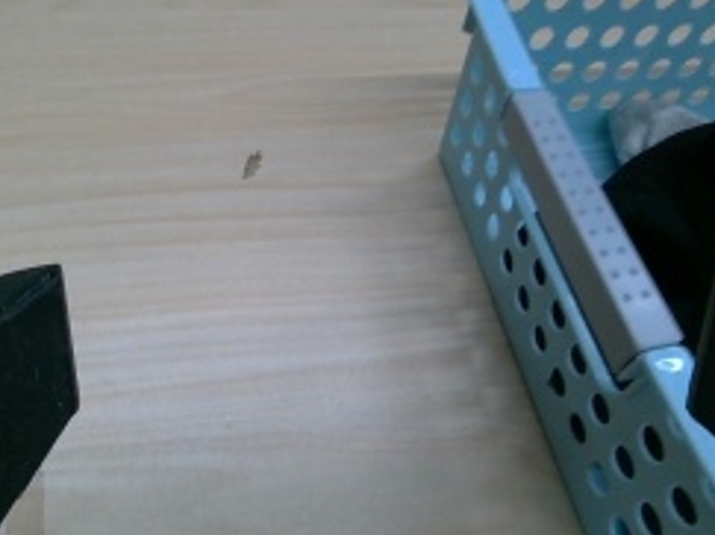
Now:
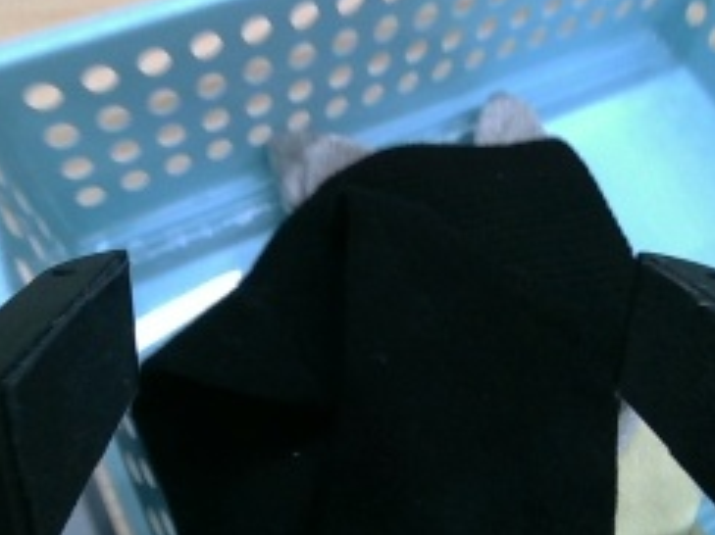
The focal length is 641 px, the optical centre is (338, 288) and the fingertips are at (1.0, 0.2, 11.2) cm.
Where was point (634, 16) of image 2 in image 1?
out of view
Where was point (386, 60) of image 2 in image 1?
out of view
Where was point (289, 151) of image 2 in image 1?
[637, 113]
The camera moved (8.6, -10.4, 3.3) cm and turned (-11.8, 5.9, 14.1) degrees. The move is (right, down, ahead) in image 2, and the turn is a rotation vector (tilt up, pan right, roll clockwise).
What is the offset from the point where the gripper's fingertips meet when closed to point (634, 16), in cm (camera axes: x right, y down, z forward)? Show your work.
Same point in image 1: out of view, so can't triangulate
Depth by eye ≈ 27.3 cm
Right of the camera = (x - centre x) × depth / focal length = (634 - 338) × 27.3 / 641 = 12.6 cm
Down from the camera = (y - centre y) × depth / focal length = (16 - 288) × 27.3 / 641 = -11.6 cm
From the fingertips = (right, down, depth) - fingertips = (12.6, -11.6, 27.3) - (1.0, 0.2, 11.2) = (11.6, -11.8, 16.1) cm
Would closing now pinch that exact spot? no
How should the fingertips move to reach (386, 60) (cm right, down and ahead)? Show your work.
Same point in image 1: out of view, so can't triangulate
Depth by eye ≈ 22.1 cm
Right of the camera = (x - centre x) × depth / focal length = (386 - 338) × 22.1 / 641 = 1.7 cm
Down from the camera = (y - centre y) × depth / focal length = (60 - 288) × 22.1 / 641 = -7.9 cm
From the fingertips = (right, down, depth) - fingertips = (1.7, -7.9, 22.1) - (1.0, 0.2, 11.2) = (0.7, -8.1, 10.9) cm
Would closing now pinch that exact spot? no
